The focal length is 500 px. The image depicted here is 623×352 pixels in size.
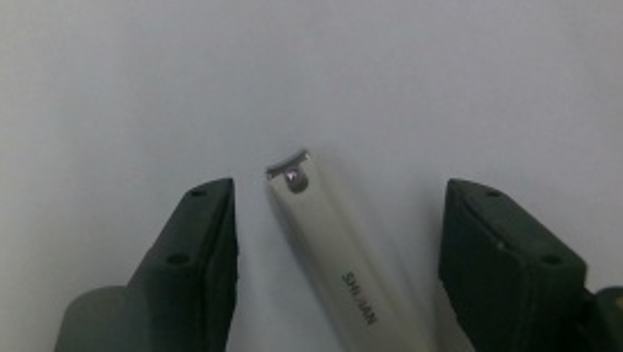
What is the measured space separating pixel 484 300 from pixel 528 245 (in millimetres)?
13

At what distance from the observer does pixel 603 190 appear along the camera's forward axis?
11.5 cm

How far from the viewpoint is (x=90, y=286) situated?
124 millimetres

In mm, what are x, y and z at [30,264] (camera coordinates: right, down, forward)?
(-73, 23, 126)

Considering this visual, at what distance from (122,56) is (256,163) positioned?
0.048m

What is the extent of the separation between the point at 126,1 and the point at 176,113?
35 mm

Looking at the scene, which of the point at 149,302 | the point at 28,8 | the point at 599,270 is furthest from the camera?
the point at 28,8

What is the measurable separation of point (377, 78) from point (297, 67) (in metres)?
0.020

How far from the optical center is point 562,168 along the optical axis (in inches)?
4.59

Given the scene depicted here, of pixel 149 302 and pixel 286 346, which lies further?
pixel 286 346

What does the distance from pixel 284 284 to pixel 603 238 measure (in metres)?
0.074

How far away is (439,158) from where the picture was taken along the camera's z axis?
4.71 inches

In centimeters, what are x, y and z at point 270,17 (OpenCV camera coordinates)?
(-1.1, -4.1, 12.9)

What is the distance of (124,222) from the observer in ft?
0.412

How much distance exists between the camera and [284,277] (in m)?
0.120

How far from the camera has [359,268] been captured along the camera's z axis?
10.8 cm

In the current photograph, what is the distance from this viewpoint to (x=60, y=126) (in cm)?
13.1

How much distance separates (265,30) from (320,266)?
0.203ft

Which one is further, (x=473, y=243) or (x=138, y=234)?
(x=138, y=234)

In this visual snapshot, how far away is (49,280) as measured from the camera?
0.411 feet

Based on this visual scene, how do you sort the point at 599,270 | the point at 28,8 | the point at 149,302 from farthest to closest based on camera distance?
the point at 28,8
the point at 599,270
the point at 149,302

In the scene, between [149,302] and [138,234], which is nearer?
[149,302]

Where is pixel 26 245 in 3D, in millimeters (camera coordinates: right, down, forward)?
(-75, 18, 127)
